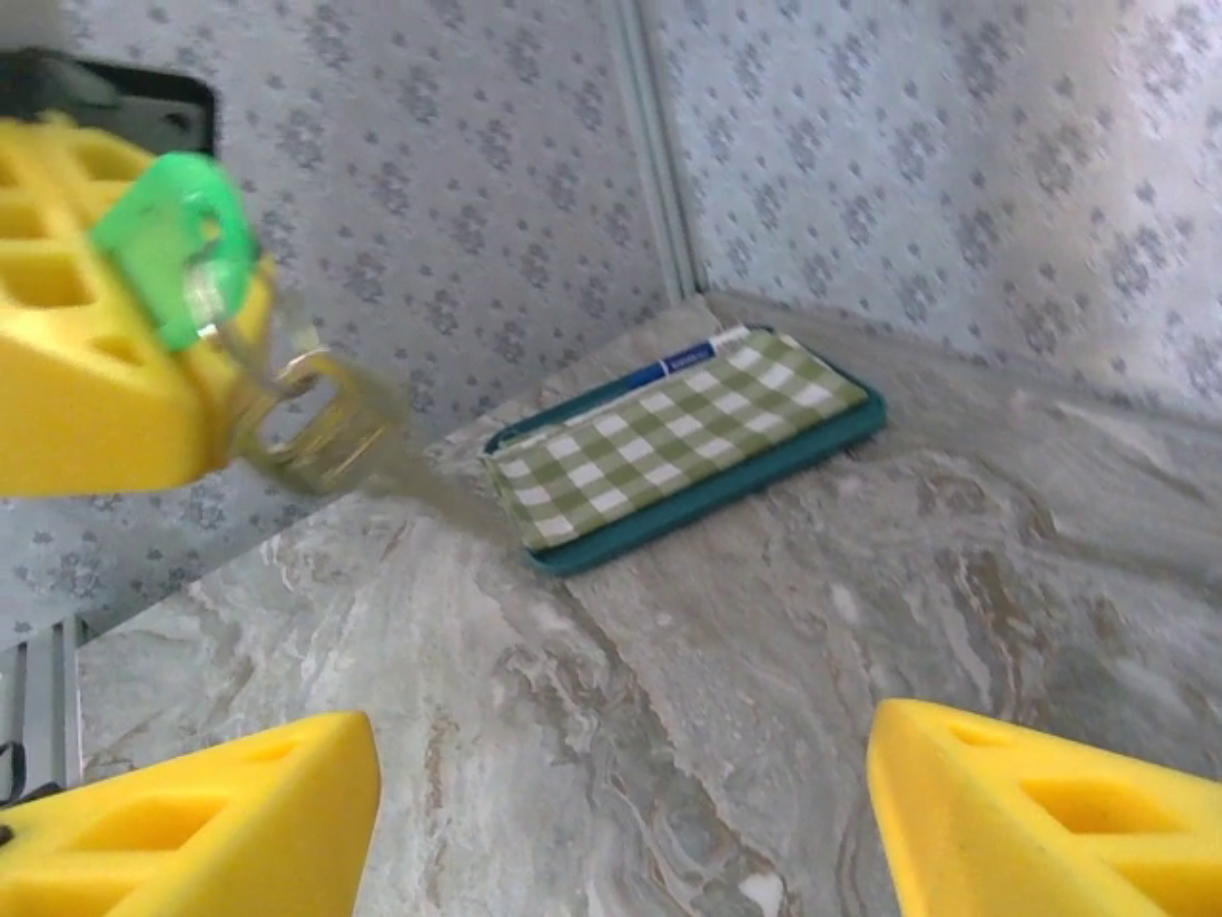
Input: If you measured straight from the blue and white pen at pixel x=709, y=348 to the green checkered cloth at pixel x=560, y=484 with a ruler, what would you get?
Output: Just about 0.214m.
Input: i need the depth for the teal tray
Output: It's 0.577m away.
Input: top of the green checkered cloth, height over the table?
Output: Its top is 0.019m up.
